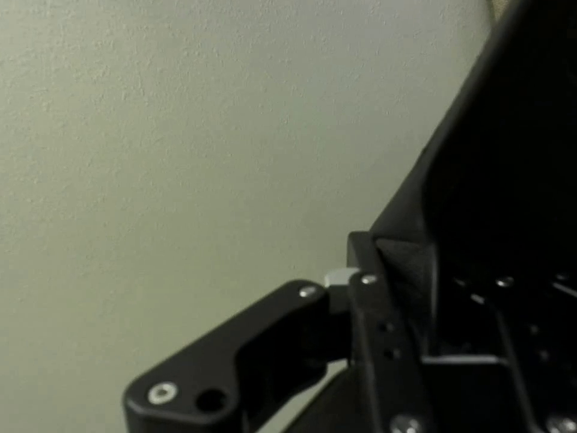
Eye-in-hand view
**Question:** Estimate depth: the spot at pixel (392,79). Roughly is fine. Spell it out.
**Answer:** Seventy-nine centimetres

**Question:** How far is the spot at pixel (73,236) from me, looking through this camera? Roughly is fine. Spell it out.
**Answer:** Sixty-seven centimetres

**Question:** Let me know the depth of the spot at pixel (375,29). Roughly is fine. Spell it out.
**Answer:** Seventy-four centimetres

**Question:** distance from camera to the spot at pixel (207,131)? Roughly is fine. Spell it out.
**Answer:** Seventy centimetres

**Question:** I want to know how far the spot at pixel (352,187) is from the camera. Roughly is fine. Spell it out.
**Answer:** Eighty-four centimetres

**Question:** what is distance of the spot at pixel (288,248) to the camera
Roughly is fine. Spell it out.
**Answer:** Eighty-three centimetres

